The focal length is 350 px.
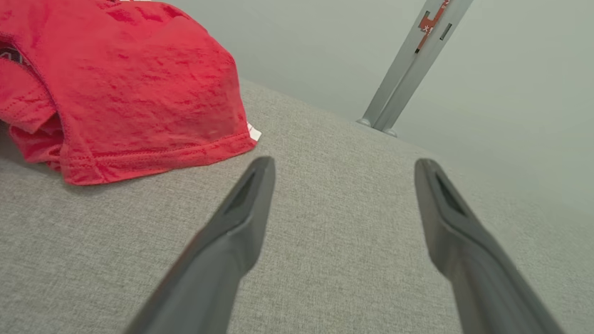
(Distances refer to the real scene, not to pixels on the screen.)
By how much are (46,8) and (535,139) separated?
89.8cm

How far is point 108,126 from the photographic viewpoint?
228 millimetres

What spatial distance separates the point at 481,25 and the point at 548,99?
245 millimetres

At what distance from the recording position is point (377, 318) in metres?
0.23

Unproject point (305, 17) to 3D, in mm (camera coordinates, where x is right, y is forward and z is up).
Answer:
(17, 656, 290)

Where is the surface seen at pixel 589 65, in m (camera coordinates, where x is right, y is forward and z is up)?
(0.611, 0.643, 0.211)

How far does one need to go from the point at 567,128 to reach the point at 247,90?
0.76 m

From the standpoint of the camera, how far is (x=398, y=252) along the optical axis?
28.4 centimetres

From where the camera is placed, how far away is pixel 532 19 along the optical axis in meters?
0.61

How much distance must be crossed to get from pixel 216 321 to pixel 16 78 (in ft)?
0.72

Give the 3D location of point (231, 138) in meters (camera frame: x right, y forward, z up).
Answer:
(-0.055, 0.297, 0.024)

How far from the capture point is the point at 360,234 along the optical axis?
0.933 ft

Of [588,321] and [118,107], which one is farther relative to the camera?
[588,321]

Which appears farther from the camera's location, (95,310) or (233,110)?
(233,110)

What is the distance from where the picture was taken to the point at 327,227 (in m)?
0.28

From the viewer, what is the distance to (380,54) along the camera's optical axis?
683 mm

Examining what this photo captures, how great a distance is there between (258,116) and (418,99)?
487mm

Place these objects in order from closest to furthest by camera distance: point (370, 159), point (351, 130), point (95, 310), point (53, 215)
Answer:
1. point (95, 310)
2. point (53, 215)
3. point (370, 159)
4. point (351, 130)

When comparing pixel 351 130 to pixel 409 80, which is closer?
pixel 351 130

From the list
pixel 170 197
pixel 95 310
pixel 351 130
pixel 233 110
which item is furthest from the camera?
pixel 351 130

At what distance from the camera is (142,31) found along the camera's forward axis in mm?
268

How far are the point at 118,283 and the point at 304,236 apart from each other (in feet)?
0.40

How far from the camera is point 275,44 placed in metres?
0.69
